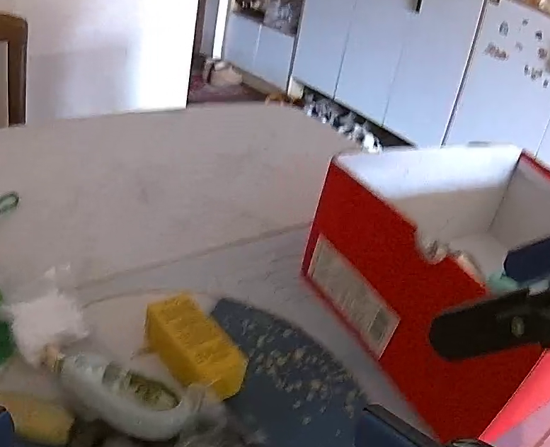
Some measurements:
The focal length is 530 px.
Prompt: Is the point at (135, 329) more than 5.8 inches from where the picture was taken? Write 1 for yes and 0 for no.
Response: 1

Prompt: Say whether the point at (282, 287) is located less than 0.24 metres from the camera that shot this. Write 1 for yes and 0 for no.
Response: 0

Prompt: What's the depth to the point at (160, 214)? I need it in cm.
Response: Maybe 47.7 centimetres.

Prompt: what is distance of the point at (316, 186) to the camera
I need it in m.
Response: Its depth is about 0.585 metres.

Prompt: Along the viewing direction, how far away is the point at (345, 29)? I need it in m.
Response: It's about 2.513 metres away.

